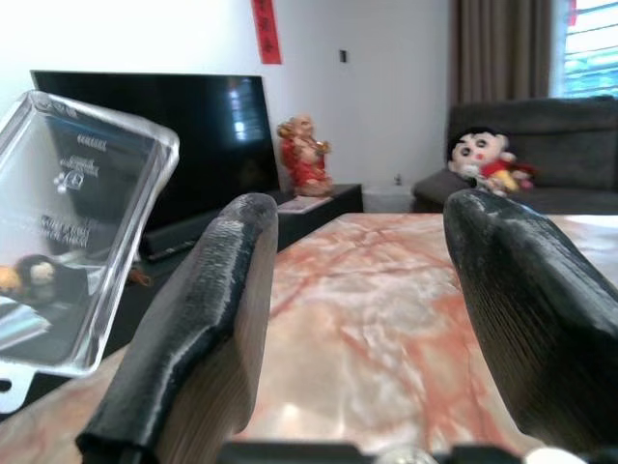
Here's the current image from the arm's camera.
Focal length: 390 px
If you measured from the camera, would the spot at (314, 288) or the spot at (271, 371) be closer?
spot at (271, 371)
what is distance of the spot at (308, 366) to the camera
Give it in metres.
0.392
what is distance of the spot at (513, 258) to the camera
Give it in metres.
0.066
Distance, the spot at (496, 210) to the spot at (271, 371) (metres)?
0.359
Say how far the spot at (369, 373) is from the spot at (205, 273). Give it in metres.
0.343
Estimate depth: the spot at (205, 273). Give it in metres.
0.061
Depth estimate for the spot at (496, 210), please. Give it in metres.
0.076
